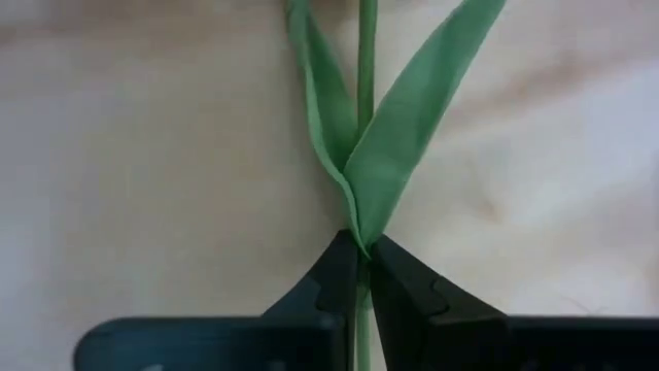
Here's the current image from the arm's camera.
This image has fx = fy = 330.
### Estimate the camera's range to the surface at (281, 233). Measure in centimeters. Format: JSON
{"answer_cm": 10.5}

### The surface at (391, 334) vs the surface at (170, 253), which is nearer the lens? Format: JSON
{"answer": "surface at (391, 334)"}

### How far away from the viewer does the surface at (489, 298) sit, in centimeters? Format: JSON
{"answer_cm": 14.0}

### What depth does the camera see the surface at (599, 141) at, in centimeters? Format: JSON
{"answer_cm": 14.4}

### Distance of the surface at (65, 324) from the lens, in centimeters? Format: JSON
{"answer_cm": 9.0}

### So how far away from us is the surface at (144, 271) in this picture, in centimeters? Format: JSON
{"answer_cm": 9.4}

